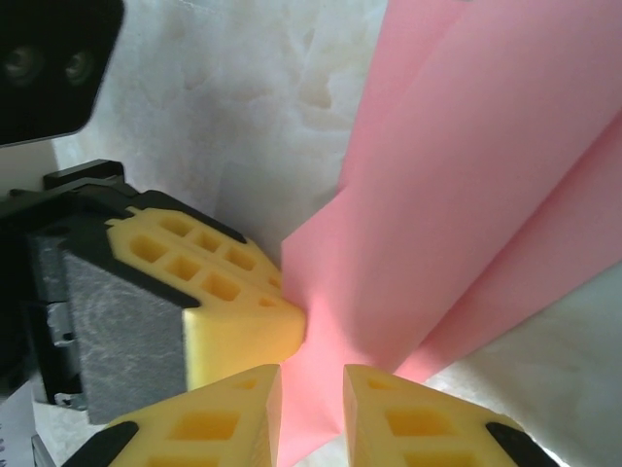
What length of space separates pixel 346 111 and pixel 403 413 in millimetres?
81

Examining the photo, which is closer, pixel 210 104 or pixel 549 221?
pixel 549 221

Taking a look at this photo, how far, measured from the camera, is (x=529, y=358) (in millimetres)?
86

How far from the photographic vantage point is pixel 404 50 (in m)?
0.097

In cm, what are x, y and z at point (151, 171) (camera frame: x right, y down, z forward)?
(-8.4, -3.5, 20.0)

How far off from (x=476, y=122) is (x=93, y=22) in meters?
0.087

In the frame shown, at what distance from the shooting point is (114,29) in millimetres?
87

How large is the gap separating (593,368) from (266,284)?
0.085 m

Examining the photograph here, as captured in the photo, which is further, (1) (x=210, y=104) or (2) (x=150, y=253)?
(1) (x=210, y=104)

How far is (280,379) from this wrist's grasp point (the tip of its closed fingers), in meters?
0.010

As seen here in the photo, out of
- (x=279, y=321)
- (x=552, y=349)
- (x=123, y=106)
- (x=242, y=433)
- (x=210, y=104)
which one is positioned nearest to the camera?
(x=242, y=433)

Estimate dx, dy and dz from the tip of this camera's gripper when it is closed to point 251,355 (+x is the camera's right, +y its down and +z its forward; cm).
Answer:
(-1.7, -0.4, 0.9)

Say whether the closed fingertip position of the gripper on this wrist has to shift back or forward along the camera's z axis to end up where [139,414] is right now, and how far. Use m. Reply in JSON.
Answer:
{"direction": "back", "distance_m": 0.027}

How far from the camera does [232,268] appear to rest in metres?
0.117

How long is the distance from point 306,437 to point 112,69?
8.61 inches

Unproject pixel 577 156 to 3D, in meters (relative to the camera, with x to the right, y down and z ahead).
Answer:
(0.053, -0.016, 0.075)

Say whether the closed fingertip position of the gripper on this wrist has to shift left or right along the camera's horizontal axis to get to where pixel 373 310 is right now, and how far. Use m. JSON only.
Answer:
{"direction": "right", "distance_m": 0.018}

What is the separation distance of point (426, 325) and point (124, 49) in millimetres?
208

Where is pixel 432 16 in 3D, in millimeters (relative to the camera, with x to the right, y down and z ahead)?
(29, -53, 90)

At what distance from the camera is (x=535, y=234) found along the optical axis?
0.270 feet

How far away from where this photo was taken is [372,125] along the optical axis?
0.106 m

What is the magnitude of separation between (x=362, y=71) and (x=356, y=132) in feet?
0.055

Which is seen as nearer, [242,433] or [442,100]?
[242,433]

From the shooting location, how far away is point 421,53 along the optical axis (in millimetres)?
94

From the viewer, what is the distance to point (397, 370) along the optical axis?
0.109m

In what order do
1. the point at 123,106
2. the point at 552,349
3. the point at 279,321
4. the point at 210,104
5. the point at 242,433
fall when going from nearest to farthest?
the point at 242,433 → the point at 552,349 → the point at 279,321 → the point at 210,104 → the point at 123,106

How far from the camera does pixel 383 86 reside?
0.103 meters
